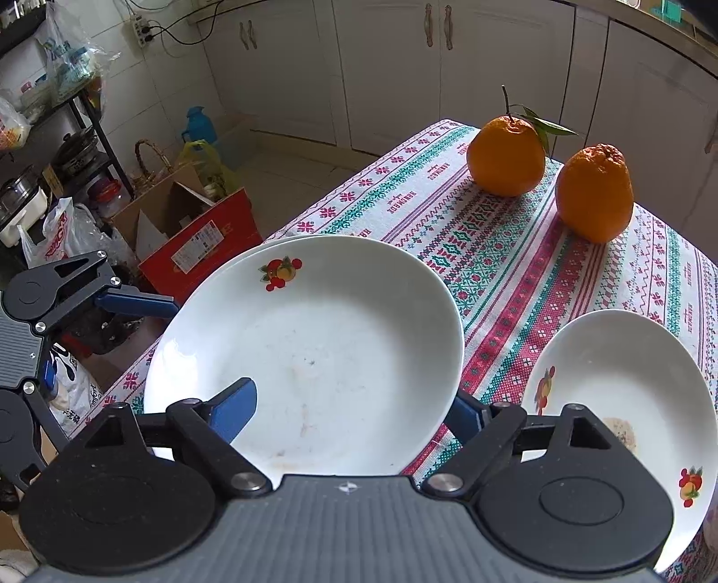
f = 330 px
Q1. I need to know if the oranges at (505, 155) is closer than 0.2 m to the camera. True or false?
A1. false

Q2. Say the depth of the spot at (557, 217). [metres] Just the number.
A2. 0.278

Q3. Is the spot at (206, 246) at less than 0.43 m from the camera? True or false?
A3. false

Q4. So how far away from us is the spot at (485, 367) in this picture, in metres? Just the number.
A4. 0.202

Q5. Of the spot at (283, 76) and the spot at (633, 306), which lies nearer to the camera?
A5. spot at (633, 306)

Q6. In this picture, how far from the camera is the spot at (421, 73), in metres? Just the number.
A6. 0.821

Q7. Give me the range from the camera to the spot at (95, 195). [metres] Just the number.
A7. 1.040

